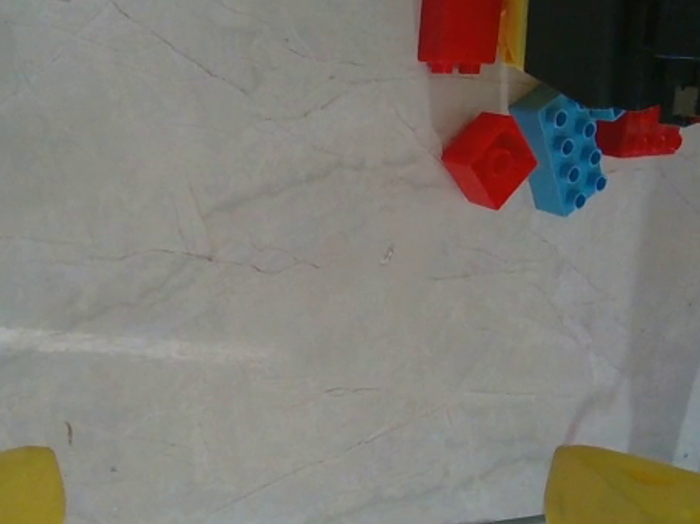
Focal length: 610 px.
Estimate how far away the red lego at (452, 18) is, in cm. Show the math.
Physical span ≈ 3.4 cm
Opposite edges: (420, 16), (499, 23)
Span in pixels = √((499 − 420)² + (23 − 16)²) = 79 px
Depth = focal length × physical span / span in pixels = 610 × 3.4 / 79 = 26.3 cm
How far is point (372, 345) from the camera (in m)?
0.302
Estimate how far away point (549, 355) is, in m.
0.373
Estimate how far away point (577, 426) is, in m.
0.412
